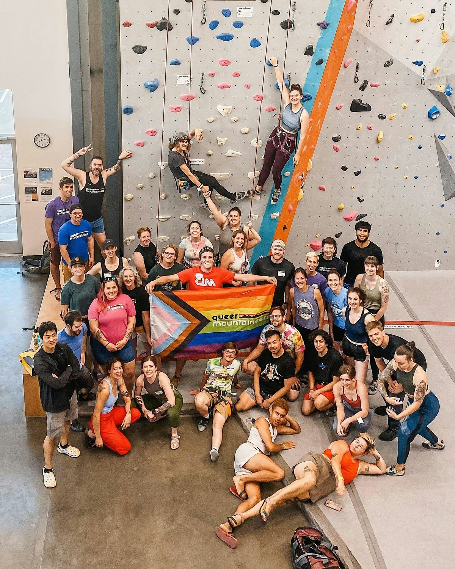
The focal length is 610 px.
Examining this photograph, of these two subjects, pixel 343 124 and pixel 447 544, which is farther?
pixel 343 124

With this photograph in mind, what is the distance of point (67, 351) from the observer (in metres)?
5.33

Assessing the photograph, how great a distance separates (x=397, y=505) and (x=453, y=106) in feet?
18.9

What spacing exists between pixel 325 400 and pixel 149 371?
1.89 m

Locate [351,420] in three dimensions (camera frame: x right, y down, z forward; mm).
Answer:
(1228, 1352, 6031)

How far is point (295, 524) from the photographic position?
5359mm

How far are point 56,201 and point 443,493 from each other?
5390 mm

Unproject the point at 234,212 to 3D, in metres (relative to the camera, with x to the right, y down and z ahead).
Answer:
(0.08, -0.85, 7.17)

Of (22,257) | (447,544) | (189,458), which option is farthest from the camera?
(22,257)

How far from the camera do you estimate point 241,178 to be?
27.9ft

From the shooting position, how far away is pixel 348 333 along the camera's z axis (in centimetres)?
633

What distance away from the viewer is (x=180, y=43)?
7777 mm

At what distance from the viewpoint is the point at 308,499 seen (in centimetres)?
545

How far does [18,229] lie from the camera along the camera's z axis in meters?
10.1

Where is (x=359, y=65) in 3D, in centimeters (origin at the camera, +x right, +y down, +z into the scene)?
(179, -297, 824)

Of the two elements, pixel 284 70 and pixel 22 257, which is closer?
pixel 284 70

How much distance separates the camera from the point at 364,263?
22.6 ft

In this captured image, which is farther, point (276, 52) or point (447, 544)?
point (276, 52)

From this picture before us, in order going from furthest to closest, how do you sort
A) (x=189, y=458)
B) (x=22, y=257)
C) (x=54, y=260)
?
1. (x=22, y=257)
2. (x=54, y=260)
3. (x=189, y=458)

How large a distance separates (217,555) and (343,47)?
21.1 feet

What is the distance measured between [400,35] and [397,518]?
6189 millimetres

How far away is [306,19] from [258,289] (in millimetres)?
3714

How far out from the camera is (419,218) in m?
9.14
